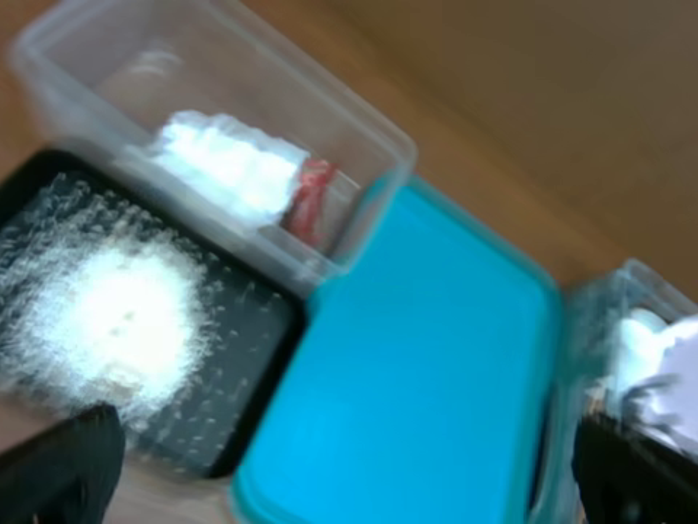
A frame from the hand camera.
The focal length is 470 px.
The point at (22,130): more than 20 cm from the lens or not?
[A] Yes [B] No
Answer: A
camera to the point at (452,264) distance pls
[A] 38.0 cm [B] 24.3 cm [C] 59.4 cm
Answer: C
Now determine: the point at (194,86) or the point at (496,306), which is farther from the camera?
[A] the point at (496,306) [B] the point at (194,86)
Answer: A
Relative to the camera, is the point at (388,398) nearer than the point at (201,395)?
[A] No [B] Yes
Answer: A
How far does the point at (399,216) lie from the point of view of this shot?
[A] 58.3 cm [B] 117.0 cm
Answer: A
